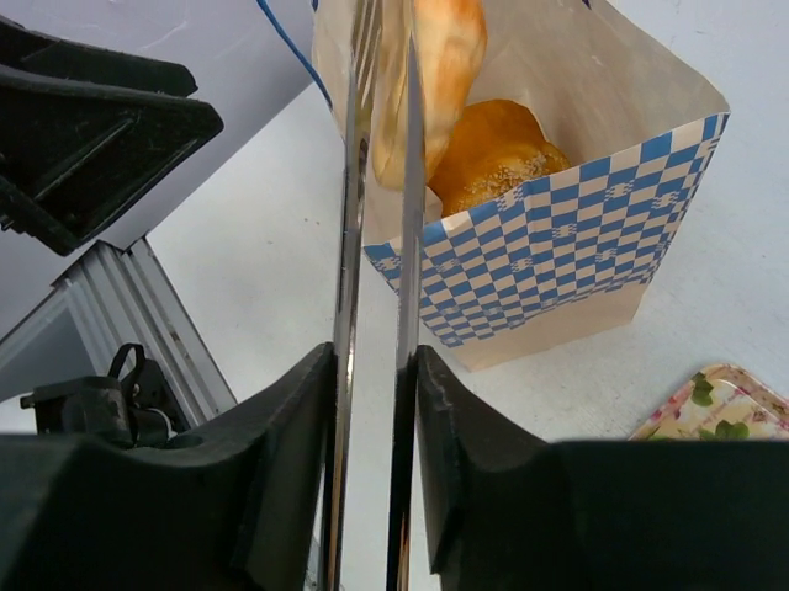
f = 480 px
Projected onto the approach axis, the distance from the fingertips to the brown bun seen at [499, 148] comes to 9 in.
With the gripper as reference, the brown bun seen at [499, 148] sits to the right.
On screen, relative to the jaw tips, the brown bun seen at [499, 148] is higher.
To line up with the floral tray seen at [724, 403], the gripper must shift right.
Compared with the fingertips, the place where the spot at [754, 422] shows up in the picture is lower.
